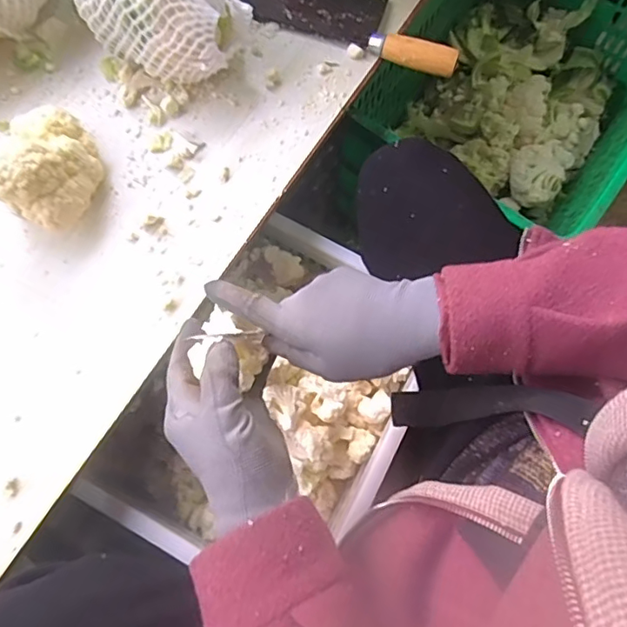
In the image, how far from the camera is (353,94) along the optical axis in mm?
597

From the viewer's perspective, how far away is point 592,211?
2.133ft

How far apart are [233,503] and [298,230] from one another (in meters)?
0.348

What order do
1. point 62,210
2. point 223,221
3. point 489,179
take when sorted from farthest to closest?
point 489,179 → point 223,221 → point 62,210

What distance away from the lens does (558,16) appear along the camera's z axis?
34.82 inches

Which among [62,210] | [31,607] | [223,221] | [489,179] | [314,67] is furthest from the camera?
[489,179]

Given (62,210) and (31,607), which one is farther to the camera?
(62,210)

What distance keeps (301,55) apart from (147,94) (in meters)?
0.180

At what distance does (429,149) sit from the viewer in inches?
21.60

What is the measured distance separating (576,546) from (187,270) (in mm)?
413

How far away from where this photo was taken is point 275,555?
326 mm

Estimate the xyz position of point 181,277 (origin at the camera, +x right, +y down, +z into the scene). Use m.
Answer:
(-0.126, -0.035, 0.515)

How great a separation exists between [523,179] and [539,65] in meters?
0.234

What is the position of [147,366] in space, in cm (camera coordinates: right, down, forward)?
(-14.9, 4.7, 49.1)

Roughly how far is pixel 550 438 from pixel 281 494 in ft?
0.578

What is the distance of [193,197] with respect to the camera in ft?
1.775

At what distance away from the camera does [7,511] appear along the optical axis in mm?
448

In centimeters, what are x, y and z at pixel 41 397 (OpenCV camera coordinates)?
(-23.7, 7.2, 47.8)

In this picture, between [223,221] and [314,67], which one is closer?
[223,221]

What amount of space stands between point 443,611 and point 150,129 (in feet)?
1.663

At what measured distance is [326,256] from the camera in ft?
2.034

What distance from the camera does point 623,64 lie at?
914 millimetres
